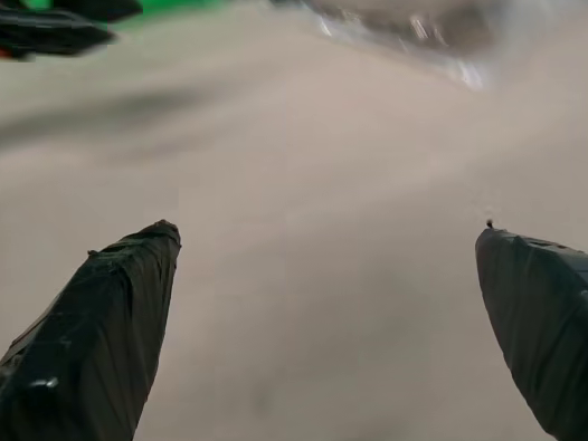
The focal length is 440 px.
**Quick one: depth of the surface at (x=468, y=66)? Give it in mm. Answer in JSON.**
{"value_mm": 380}

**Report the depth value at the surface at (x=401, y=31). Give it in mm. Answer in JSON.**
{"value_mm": 412}

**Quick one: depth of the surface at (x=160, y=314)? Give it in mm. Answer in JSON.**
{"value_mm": 89}

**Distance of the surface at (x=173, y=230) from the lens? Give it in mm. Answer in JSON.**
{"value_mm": 102}

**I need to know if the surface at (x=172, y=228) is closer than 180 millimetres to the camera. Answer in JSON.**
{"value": true}

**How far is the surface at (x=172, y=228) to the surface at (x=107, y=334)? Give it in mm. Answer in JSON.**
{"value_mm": 42}

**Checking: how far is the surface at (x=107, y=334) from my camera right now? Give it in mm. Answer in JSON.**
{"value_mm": 63}

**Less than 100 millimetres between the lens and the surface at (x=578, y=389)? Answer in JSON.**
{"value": true}

